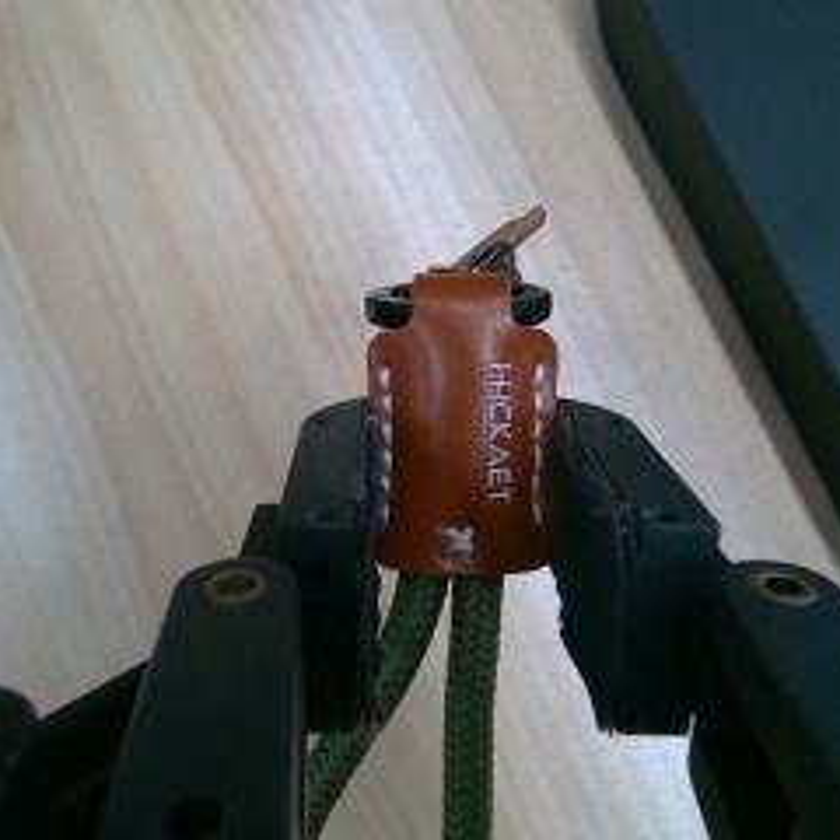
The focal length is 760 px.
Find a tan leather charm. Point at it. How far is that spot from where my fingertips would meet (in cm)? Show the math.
Where the fingertips would meet: pixel (457, 463), depth ≈ 11.2 cm
Tan leather charm: pixel (463, 369), depth ≈ 8.9 cm
Forward = object depth - fingertip depth = 8.9 - 11.2 = -2.3 cm
Right of the fingertips ≈ -0.1 cm
Down from the fingertips ≈ -1.2 cm
Distance = √(forward² + right² + down²) = √((-2.3)² + (-0.1)² + (-1.2)²) = 2.6 cm
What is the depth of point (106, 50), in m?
0.22
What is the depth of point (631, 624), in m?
0.07
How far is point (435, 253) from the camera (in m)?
0.21
